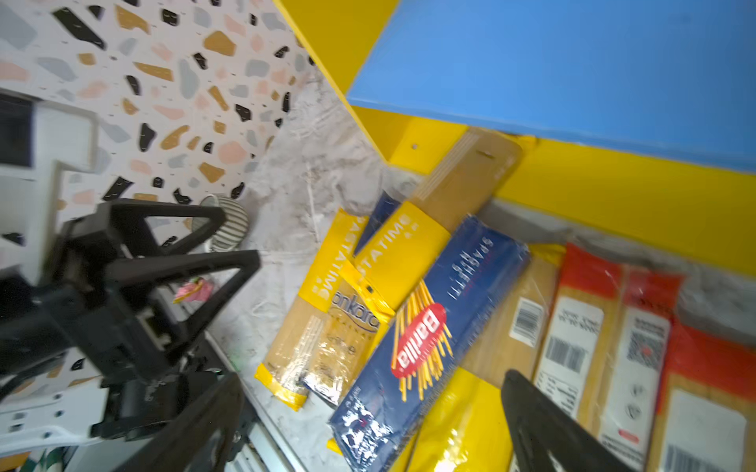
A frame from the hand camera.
To put the wide Barilla box seen at column 445, row 312 at the blue board seen at column 623, row 76, which way in the frame must it move? Answer with up or down.
up

Please indicate whether the robot's gripper is to the left or right of the wide Barilla box seen at column 445, row 312 in the image.
left

Alignment check: must the blue board seen at column 623, row 76 move left or right in the picture to be in line with the fixed gripper?
left

Okay, so there's the blue board seen at column 623, row 76. Is the wide Barilla box seen at column 445, row 312 farther from the camera than that, or closer?
farther

